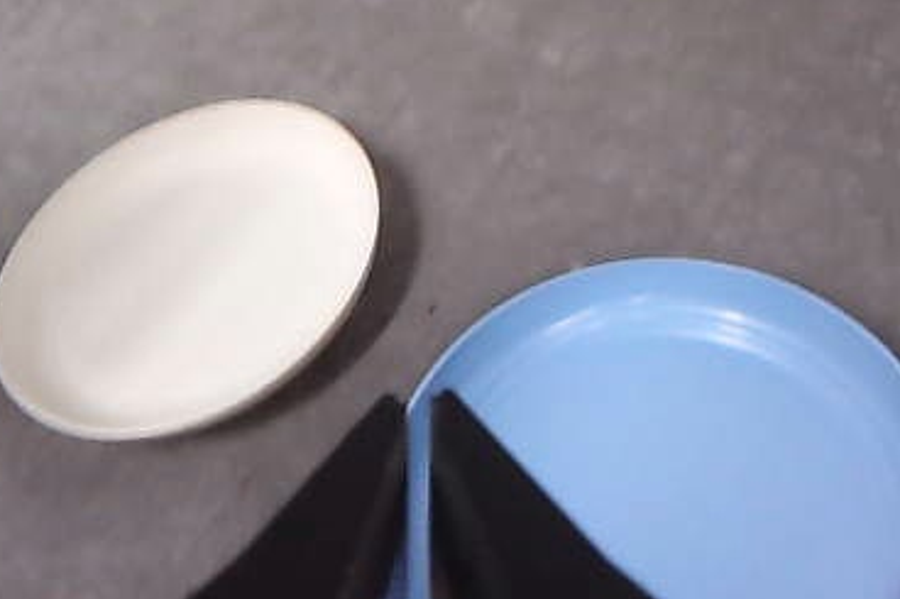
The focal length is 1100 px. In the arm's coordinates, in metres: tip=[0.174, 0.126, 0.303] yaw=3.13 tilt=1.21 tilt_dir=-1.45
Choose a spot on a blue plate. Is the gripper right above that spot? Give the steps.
Blue plate: at (700, 487)
Going straight down, the gripper lands: below the image
Gap right in the image ≈ 0.018 m
Gap up in the image ≈ 0.143 m
Image right, in the arm's axes = (cos(yaw), sin(yaw)) = (cos(3.13), sin(3.13)) = (-1.000, 0.012)
Image up, in the arm's axes = (-sin(yaw), cos(yaw)) = (-0.012, -1.000)
Move = gap right · image right + gap up · image up = 0.018 · (-1.000, 0.012) + 0.143 · (-0.012, -1.000) = (-0.020, -0.143) m
Goal = tip + move = (0.174, 0.126) + (-0.020, -0.143) = (0.154, -0.017) m
Distance to move = √((-0.020)² + (-0.143)²) = 0.144 m
Lined up (within 0.02 m)? 0.144 ≥ 0.02, so no
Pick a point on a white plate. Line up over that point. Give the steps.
White plate: at (184, 270)
Going straight down, the gripper lands: below the image
Gap right in the image ≈ -0.208 m
Gap up in the image ≈ 0.296 m
Image right, in the arm's axes = (cos(yaw), sin(yaw)) = (cos(3.13), sin(3.13)) = (-1.000, 0.012)
Image up, in the arm's axes = (-sin(yaw), cos(yaw)) = (-0.012, -1.000)
Move = gap right · image right + gap up · image up = -0.208 · (-1.000, 0.012) + 0.296 · (-0.012, -1.000) = (0.204, -0.298) m
Goal = tip + move = (0.174, 0.126) + (0.204, -0.298) = (0.378, -0.172) m
Distance to move = √(0.204² + (-0.298)²) = 0.361 m
Already lined up (within 0.02 m)? 0.361 ≥ 0.02, so no
